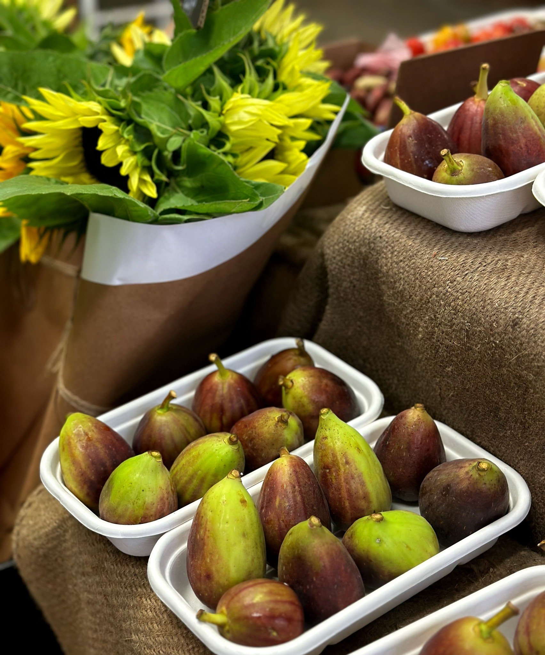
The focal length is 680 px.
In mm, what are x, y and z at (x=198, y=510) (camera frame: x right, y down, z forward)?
(-47, 115, 430)

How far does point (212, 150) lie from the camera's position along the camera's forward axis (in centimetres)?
60

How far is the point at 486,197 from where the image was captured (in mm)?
497

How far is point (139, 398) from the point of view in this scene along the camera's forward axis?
2.00ft

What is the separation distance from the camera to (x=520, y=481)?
0.48 metres

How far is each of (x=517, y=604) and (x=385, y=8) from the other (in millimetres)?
3100

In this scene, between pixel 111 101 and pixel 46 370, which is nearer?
pixel 111 101

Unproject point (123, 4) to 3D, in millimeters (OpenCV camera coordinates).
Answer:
(-630, -1365, 2896)

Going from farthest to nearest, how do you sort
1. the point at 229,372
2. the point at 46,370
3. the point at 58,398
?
the point at 46,370, the point at 58,398, the point at 229,372

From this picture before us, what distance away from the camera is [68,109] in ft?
1.92

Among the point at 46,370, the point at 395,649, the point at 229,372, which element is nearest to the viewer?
the point at 395,649

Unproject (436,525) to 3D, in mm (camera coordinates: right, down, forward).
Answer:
(110, 132, 457)

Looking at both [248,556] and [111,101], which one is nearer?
[248,556]

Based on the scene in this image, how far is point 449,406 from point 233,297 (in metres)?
0.25

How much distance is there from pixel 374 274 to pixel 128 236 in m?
0.22

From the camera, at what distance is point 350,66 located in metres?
1.12

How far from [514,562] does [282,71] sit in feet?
1.60

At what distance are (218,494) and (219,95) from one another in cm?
40

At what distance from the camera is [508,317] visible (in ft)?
1.53

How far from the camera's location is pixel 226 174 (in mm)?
583

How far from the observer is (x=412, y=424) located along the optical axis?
49 cm

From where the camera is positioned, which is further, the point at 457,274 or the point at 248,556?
the point at 457,274

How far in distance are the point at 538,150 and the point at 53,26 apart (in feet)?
2.54
